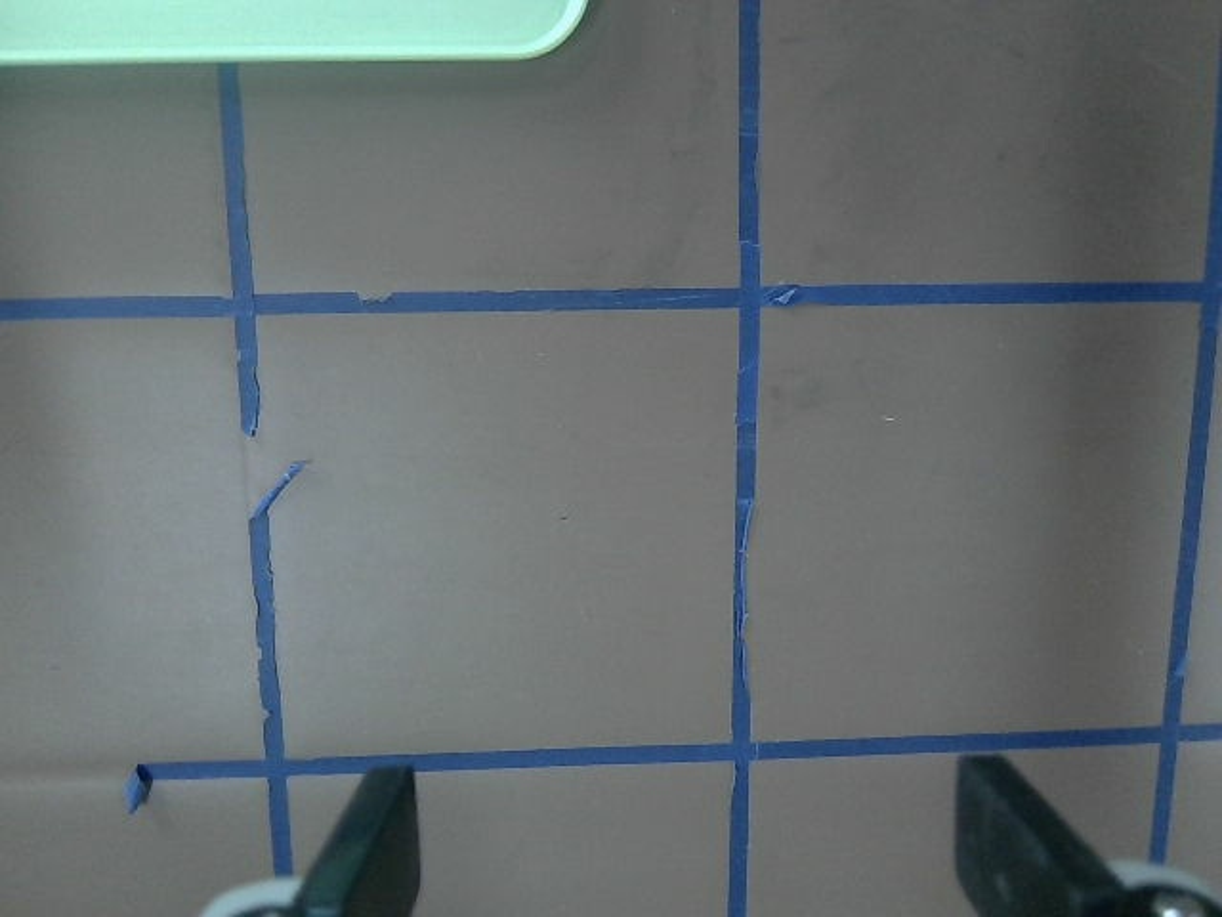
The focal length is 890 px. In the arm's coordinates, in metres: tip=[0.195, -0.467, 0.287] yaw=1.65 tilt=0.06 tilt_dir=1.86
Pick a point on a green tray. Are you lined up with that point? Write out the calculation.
Green tray: pixel (41, 29)
Spot straight below the gripper: (611, 522)
Offset right in the image: about -0.252 m
Offset up in the image: about 0.237 m
Image right, in the arm's axes = (cos(yaw), sin(yaw)) = (cos(1.65), sin(1.65)) = (-0.079, 0.997)
Image up, in the arm's axes = (-sin(yaw), cos(yaw)) = (-0.997, -0.079)
Move = offset right * image right + offset up * image up = -0.252 * (-0.079, 0.997) + 0.237 * (-0.997, -0.079) = (-0.216, -0.270) m
Goal = tip + move = (0.195, -0.467) + (-0.216, -0.270) = (-0.021, -0.737) m
Distance to move = sqrt((-0.216)^2 + (-0.270)^2) = 0.346 m
Lined up (within 0.02 m)? 0.346 >= 0.02, so no
